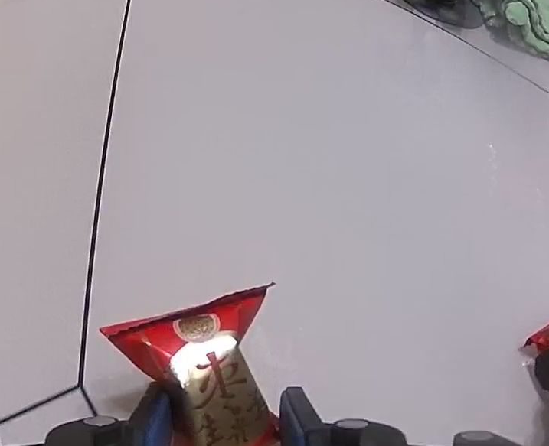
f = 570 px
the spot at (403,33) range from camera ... 37.5cm.
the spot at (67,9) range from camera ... 30.4cm.
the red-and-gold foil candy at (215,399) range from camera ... 14.1cm.
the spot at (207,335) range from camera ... 14.6cm.
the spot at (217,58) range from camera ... 30.7cm.
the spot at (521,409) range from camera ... 22.6cm.
